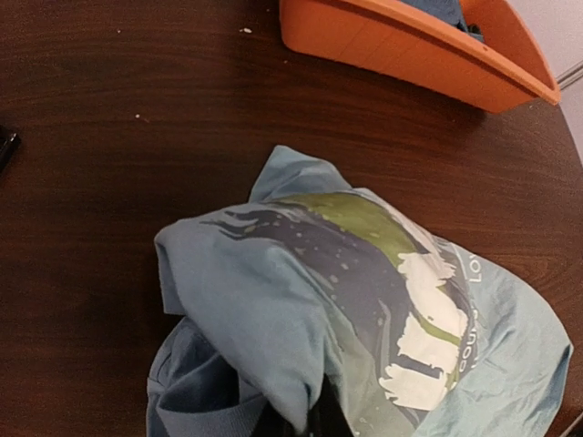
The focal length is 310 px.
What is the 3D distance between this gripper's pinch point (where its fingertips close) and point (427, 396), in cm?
11.9

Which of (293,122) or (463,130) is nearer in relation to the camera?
(293,122)

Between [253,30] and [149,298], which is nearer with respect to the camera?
[149,298]

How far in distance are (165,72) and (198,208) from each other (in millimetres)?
128

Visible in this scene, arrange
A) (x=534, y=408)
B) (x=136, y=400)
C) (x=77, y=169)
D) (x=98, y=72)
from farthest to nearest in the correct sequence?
(x=534, y=408) → (x=98, y=72) → (x=77, y=169) → (x=136, y=400)

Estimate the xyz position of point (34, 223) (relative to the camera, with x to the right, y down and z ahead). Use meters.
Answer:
(-0.187, -0.003, 0.161)

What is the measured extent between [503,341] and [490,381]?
0.139 feet

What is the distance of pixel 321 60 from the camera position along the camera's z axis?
27.6 cm

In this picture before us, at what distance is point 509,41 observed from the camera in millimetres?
321

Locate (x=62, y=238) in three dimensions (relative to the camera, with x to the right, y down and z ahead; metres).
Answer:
(-0.162, 0.008, 0.166)

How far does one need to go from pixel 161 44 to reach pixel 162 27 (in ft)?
0.082

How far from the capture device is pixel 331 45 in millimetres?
241

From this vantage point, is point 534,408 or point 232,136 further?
point 534,408

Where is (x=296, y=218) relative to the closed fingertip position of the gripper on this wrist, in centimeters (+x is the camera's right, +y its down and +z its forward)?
(-0.2, -5.7, 3.1)

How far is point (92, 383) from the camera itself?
15.0cm

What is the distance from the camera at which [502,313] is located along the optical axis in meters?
0.235

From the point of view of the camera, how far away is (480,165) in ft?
1.044

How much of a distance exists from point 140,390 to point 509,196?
431 mm

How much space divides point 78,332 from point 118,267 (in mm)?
53

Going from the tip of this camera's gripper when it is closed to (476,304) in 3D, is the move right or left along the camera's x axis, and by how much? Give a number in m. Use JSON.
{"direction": "right", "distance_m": 0.153}

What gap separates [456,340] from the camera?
17.8 cm

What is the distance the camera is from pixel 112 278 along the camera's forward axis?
17.3 cm

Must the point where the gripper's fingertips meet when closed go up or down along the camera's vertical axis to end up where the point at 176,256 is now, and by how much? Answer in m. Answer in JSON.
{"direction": "up", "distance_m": 0.043}

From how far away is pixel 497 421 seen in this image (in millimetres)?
229

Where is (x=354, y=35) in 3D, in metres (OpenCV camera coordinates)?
(0.047, -0.163, 0.222)

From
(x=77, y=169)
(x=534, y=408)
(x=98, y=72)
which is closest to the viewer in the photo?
(x=77, y=169)

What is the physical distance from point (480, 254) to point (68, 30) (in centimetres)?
47.8
